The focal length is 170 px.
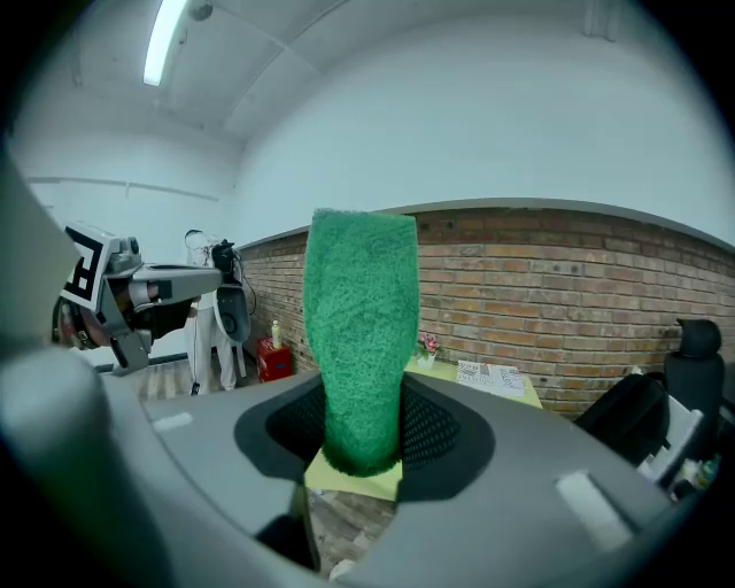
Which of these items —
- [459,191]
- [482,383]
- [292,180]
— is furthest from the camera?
[292,180]

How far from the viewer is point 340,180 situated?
864 millimetres

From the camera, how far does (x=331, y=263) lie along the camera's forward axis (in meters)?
0.085

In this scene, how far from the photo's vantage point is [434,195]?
60.9cm

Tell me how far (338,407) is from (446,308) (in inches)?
29.41

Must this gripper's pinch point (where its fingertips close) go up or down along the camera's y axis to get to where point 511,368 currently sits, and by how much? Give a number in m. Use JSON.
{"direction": "down", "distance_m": 0.269}

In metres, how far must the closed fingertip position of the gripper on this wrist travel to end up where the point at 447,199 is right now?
0.694

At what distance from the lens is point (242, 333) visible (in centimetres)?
127.2

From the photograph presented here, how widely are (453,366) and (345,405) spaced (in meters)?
0.772

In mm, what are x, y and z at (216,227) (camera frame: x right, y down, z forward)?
(-2121, -858, 1925)

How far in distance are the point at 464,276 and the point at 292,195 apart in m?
1.220

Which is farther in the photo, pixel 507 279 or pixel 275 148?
pixel 275 148

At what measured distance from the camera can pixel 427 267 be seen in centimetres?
77.4

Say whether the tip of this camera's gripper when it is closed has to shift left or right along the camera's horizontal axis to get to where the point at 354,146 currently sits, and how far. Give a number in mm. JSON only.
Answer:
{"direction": "left", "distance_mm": 62}

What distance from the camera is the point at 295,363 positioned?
1390mm

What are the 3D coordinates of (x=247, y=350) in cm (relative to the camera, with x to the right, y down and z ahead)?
(-167.3, 87.4, 208.1)

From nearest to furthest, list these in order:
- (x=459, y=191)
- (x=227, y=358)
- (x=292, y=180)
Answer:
(x=459, y=191)
(x=292, y=180)
(x=227, y=358)

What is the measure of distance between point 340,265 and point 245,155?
3.178m

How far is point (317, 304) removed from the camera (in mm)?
85

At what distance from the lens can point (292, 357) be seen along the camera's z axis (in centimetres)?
141.0

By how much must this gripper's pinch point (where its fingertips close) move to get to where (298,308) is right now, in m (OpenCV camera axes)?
(-0.542, 0.104, 1.219)

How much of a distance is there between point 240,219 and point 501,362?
103.56 inches

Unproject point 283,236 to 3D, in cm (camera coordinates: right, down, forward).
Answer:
(-67.4, -42.5, 128.9)

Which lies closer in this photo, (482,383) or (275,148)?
(482,383)

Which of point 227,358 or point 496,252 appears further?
point 227,358

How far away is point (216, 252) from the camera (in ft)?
3.534

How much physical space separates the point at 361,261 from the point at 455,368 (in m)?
0.795
